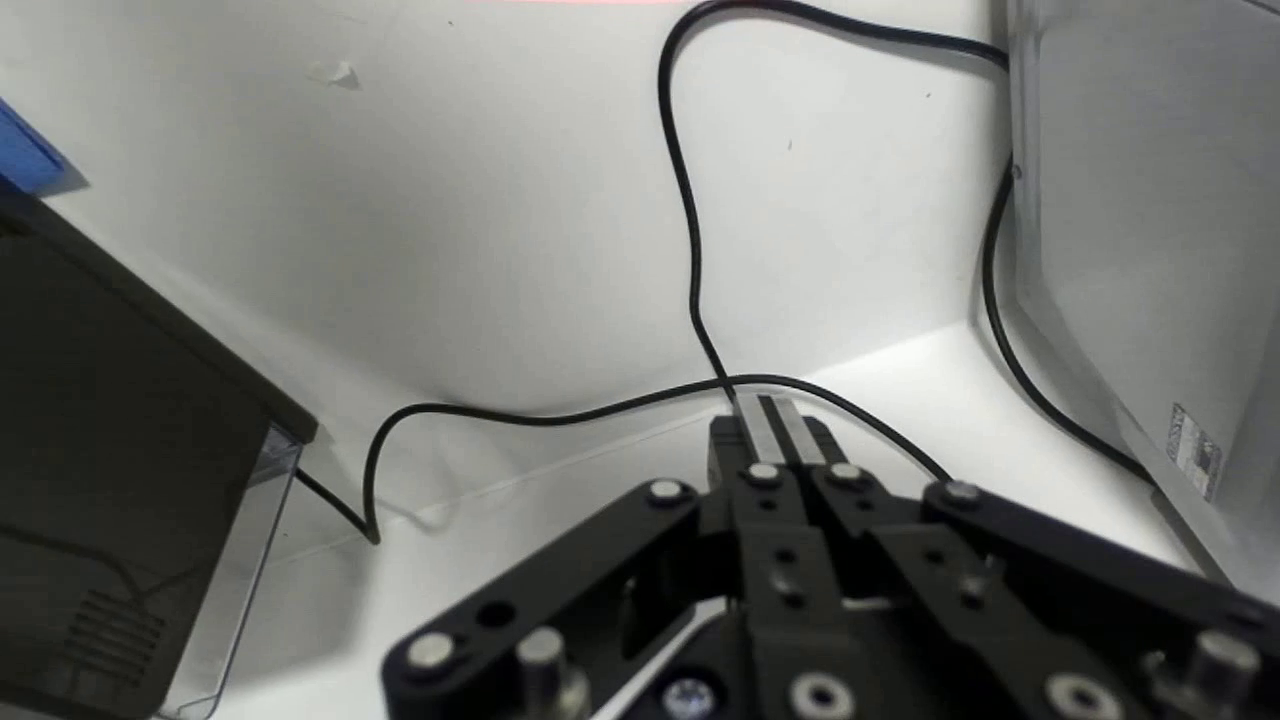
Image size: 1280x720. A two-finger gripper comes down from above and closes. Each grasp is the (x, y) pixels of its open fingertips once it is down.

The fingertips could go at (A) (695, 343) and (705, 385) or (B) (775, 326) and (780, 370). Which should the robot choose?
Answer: A

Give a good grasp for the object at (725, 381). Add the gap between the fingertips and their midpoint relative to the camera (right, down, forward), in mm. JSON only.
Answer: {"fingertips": [[666, 350], [684, 399]], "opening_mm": 57, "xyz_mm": [35, 13, 521]}

